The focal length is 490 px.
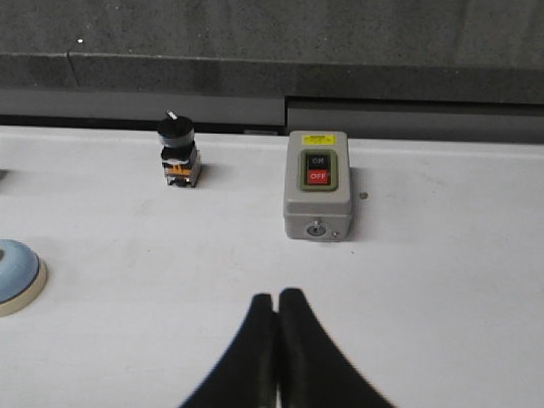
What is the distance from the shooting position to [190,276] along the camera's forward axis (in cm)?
42.4

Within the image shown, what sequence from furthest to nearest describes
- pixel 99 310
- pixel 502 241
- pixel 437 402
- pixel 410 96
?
pixel 410 96 > pixel 502 241 > pixel 99 310 > pixel 437 402

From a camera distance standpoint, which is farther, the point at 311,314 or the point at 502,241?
the point at 502,241

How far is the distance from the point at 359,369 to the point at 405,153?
25.6 centimetres

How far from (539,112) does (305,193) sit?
0.918ft

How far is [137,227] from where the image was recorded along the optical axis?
46.5 cm

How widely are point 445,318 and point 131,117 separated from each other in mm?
395

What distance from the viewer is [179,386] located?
35.5 cm

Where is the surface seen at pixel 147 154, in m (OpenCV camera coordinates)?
(-0.136, -0.054, 0.539)

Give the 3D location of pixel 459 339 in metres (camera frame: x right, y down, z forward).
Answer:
(0.140, 0.101, 0.375)

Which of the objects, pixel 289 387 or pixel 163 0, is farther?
pixel 163 0

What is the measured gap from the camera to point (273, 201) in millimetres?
485

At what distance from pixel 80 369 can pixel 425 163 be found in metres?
0.375

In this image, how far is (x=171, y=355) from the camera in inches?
14.67

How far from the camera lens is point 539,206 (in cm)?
47.1

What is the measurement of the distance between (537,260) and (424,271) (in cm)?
9.7

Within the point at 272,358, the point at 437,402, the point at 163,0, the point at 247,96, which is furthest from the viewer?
the point at 163,0

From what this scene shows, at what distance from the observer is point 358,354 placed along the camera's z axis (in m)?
0.370

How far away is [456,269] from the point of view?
1.382ft

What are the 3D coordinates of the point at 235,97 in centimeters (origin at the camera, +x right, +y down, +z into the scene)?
(-4.0, -11.6, 54.0)

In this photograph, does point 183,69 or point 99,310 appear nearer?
point 99,310

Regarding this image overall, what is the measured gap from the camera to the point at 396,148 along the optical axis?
1.765 feet
